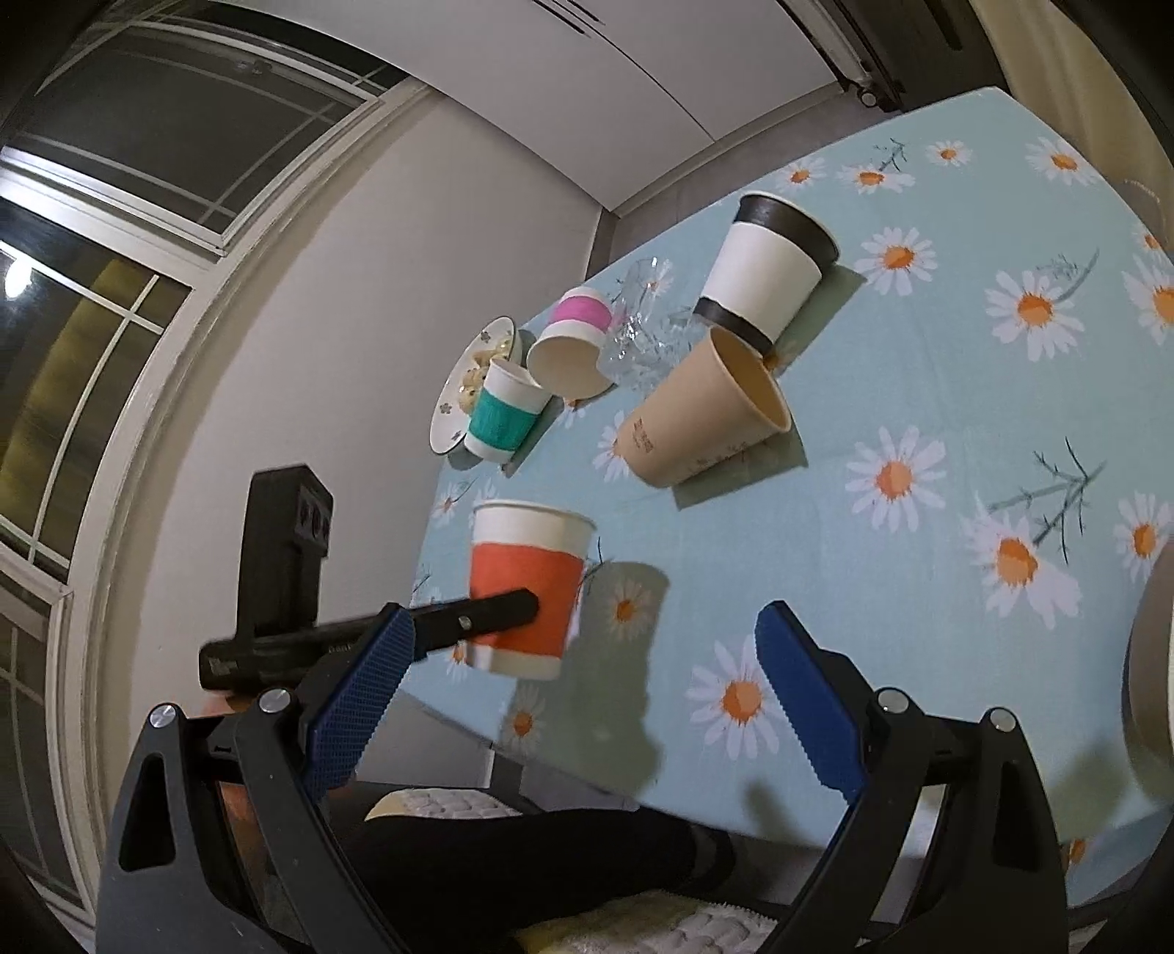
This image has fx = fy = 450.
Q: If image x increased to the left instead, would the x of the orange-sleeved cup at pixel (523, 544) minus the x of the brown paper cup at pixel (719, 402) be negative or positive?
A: positive
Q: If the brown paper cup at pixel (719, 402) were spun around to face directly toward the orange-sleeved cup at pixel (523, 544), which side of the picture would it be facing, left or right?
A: left
